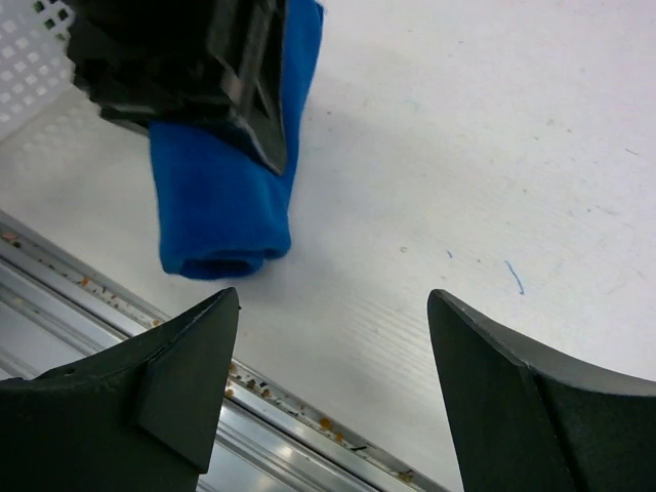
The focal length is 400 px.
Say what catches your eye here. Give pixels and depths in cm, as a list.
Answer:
- blue towel [220,205]: 18.9 cm
- perforated basket wall [31,52]: 26.2 cm

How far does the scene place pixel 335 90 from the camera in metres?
0.32

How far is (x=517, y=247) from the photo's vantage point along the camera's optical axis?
0.891ft

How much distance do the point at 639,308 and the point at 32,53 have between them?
43.0 centimetres

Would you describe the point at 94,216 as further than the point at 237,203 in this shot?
Yes

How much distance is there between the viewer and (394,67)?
327 mm

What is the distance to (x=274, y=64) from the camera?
0.640 feet

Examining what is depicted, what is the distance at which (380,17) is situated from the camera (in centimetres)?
34.7

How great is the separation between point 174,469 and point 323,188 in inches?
8.60

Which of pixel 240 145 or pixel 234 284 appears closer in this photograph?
pixel 240 145

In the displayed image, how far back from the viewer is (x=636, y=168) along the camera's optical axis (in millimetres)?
295

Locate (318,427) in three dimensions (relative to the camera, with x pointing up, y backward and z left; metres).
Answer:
(-0.101, -0.232, 0.010)

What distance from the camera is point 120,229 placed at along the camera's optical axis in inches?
10.79

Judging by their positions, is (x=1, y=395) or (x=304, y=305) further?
(x=304, y=305)

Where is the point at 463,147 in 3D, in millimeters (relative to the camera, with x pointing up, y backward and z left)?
(79, -300, -95)

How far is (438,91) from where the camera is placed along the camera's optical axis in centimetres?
31.8

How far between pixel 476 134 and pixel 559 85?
89 mm

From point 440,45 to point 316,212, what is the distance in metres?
0.19
